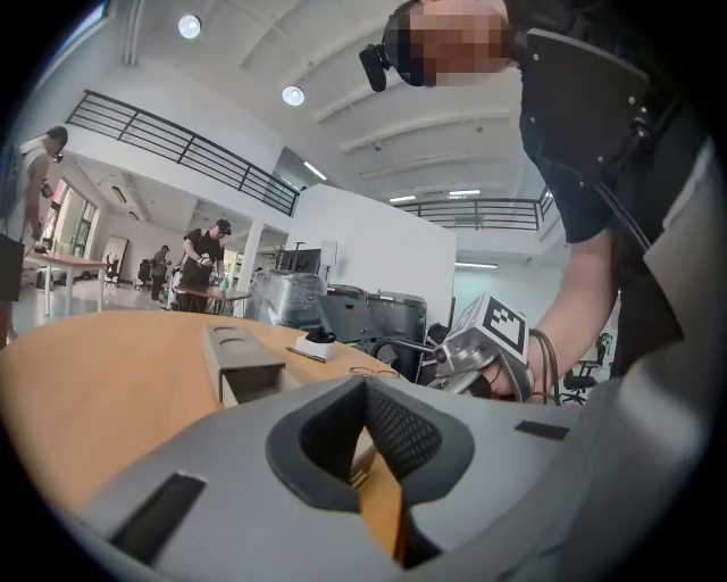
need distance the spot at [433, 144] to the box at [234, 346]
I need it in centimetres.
My estimate is 681.1 centimetres.
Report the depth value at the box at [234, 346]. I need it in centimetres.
That's 31.9 centimetres.
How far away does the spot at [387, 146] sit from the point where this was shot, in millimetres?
I'd estimate 4889 millimetres.
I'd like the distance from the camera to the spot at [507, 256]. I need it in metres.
About 3.491 metres from the camera.
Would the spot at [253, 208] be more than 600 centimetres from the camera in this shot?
no
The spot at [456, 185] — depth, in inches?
I'd say 230.2 inches.
